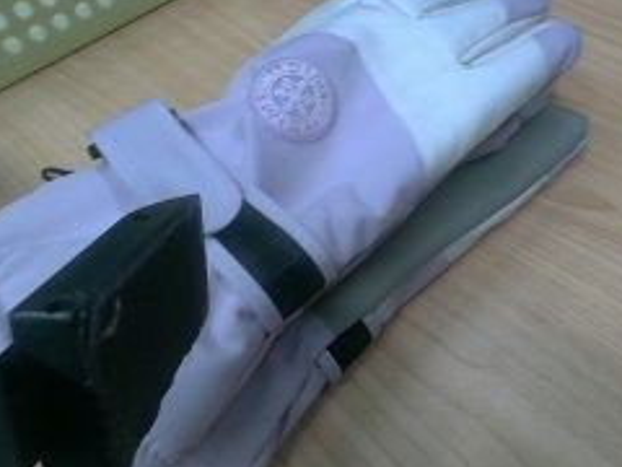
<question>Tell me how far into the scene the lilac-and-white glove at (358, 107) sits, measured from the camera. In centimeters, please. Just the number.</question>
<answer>19.3</answer>
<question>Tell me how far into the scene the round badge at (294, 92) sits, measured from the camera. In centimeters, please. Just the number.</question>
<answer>18.6</answer>
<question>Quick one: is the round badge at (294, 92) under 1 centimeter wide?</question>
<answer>No.</answer>
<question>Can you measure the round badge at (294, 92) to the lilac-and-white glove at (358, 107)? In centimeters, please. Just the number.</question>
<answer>2.3</answer>
